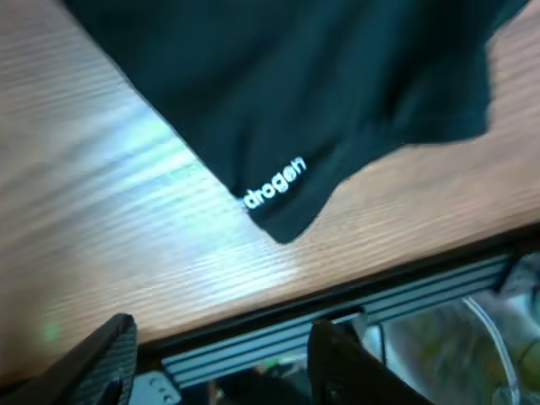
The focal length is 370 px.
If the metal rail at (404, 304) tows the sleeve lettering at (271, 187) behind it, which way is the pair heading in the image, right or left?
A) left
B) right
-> B
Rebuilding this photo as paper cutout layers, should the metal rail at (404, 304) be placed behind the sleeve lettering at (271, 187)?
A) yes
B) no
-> A
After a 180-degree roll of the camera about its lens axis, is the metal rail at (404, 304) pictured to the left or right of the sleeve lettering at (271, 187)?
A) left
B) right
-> A
